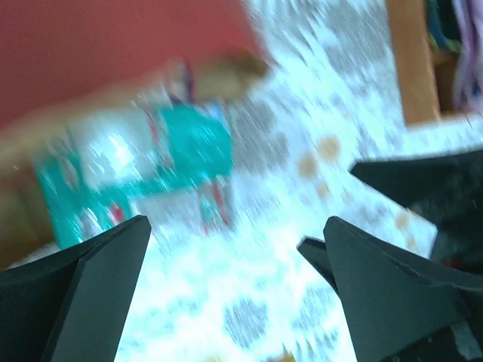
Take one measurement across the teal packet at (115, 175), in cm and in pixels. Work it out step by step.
Real size ≈ 15.9 cm
Opposite edges: (40, 185), (231, 162)
Size in the image = √((231 − 40)² + (185 − 162)²) = 192 px
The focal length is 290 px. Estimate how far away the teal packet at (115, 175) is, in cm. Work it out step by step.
Depth = focal length × real size / size in the image = 290 × 15.9 / 192 = 24.0 cm
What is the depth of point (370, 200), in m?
0.396
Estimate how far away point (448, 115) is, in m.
0.395
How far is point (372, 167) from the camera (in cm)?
22.1
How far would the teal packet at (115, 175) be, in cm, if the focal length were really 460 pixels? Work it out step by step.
Depth = focal length × real size / size in the image = 460 × 15.9 / 192 = 38.1 cm
